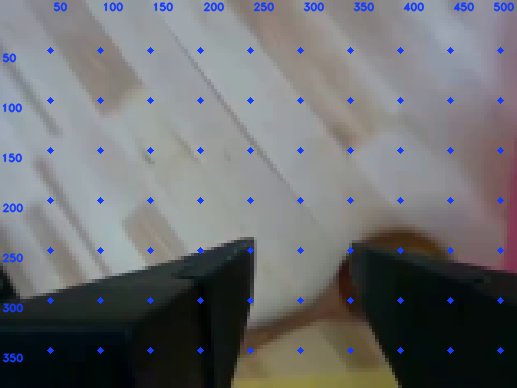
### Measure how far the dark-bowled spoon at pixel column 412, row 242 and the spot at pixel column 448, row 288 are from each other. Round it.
About 16 centimeters apart.

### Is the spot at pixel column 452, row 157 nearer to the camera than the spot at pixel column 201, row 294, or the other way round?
Should be the spot at pixel column 201, row 294.

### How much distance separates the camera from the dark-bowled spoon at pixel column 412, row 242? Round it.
21 centimeters, roughly.

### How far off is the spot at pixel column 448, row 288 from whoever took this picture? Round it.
Its depth is about 6 centimeters.

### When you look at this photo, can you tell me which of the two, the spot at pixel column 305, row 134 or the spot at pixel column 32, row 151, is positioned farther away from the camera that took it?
I'd go with the spot at pixel column 32, row 151.

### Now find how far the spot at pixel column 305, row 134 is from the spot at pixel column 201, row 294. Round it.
Straight line: 19 centimeters.

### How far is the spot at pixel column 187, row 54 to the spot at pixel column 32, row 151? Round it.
Straight line: 18 centimeters.

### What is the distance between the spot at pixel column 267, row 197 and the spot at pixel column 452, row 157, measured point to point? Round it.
About 12 centimeters, straight-line.

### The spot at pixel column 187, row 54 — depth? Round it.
It's 26 centimeters away.

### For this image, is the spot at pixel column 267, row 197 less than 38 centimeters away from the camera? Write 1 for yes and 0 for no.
1

